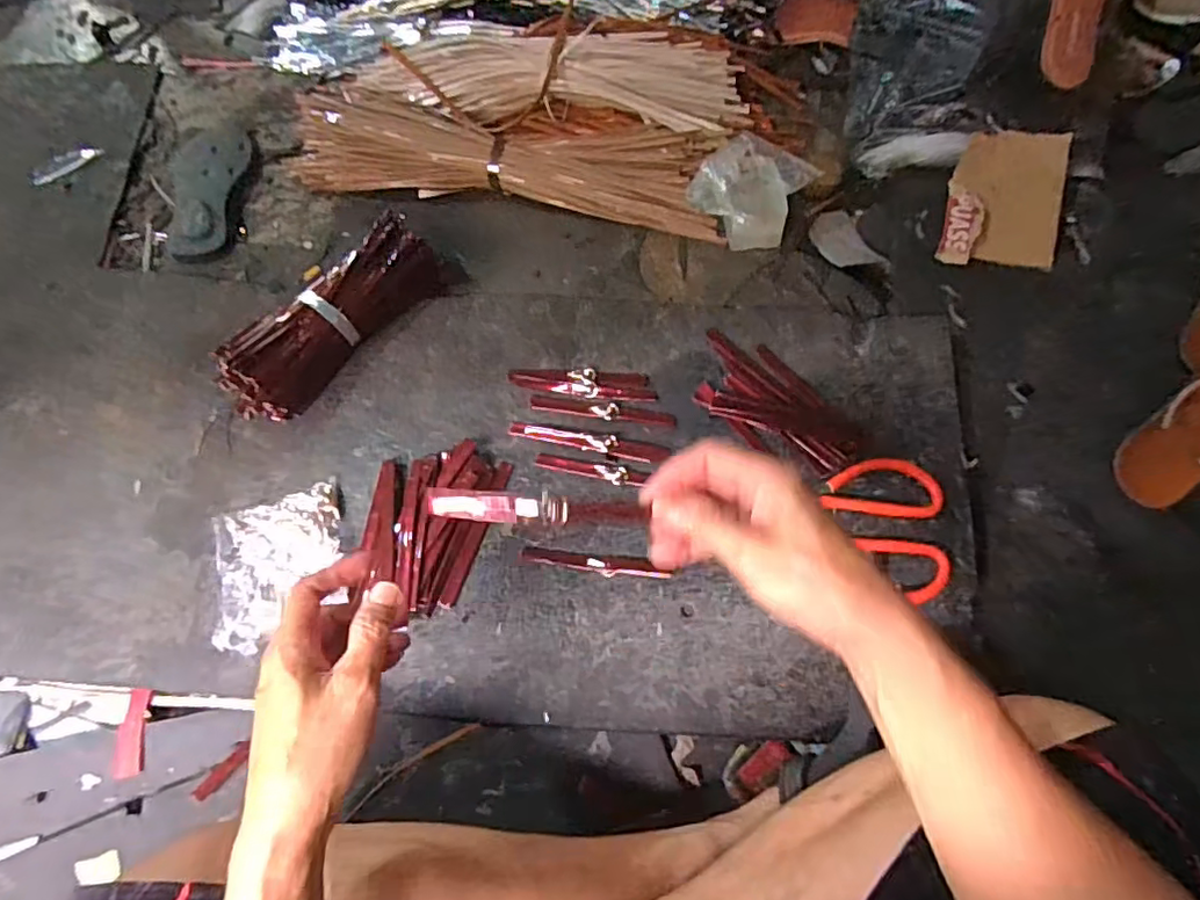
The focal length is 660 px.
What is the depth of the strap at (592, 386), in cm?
67.3
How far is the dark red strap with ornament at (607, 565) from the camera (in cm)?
59.8
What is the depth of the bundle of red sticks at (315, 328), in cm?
69.1
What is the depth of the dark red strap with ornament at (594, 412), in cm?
66.4
